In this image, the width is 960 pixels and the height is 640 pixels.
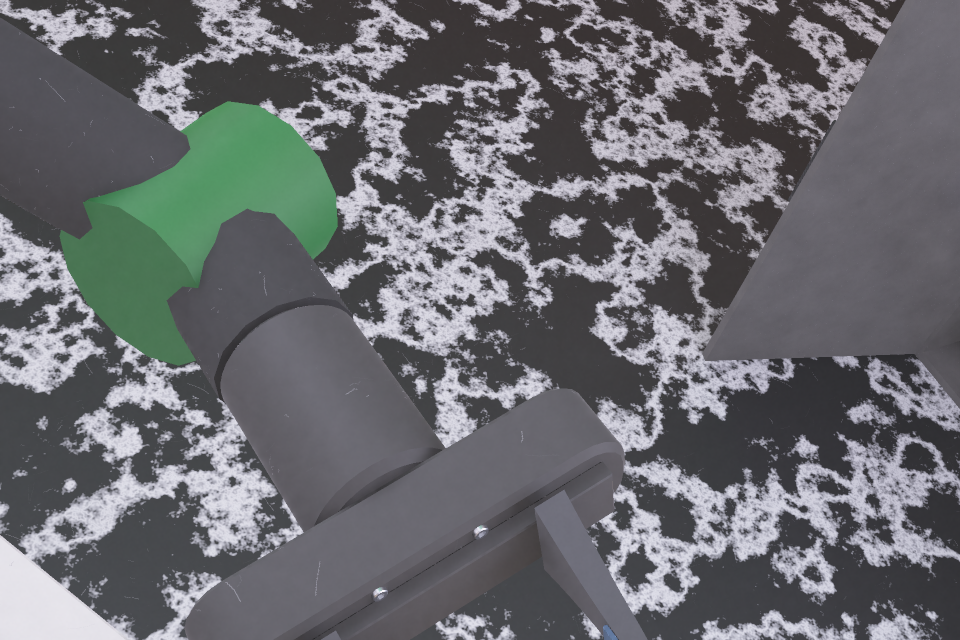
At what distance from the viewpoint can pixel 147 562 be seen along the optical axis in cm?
146.1

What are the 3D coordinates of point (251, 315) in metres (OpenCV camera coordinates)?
(-0.074, -0.001, 0.416)

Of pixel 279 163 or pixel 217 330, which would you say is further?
pixel 279 163

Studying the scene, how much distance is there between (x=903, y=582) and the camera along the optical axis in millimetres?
1692

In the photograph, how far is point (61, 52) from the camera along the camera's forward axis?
77.75 inches

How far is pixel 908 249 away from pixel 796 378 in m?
0.256

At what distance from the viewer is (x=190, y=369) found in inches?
64.86

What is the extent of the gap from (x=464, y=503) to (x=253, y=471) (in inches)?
48.64

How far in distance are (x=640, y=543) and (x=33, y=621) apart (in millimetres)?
1035

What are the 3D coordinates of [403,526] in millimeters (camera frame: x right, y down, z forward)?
(-22, 60, 371)

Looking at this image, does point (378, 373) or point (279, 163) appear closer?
point (378, 373)

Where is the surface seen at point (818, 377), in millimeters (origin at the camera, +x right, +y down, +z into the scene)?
(502, 85, 1900)

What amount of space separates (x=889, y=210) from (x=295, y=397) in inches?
55.99

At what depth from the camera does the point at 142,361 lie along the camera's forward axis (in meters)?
1.638

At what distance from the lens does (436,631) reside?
1.489m

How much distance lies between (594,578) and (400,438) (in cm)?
7.1

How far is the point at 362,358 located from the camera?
0.409 m

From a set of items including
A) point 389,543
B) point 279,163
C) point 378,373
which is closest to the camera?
point 389,543

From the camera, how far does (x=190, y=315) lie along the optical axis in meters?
0.432

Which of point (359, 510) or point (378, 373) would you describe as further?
point (378, 373)

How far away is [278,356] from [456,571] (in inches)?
3.57

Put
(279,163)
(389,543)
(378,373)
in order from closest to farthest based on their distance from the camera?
(389,543) < (378,373) < (279,163)

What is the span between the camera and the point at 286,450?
1.288 feet
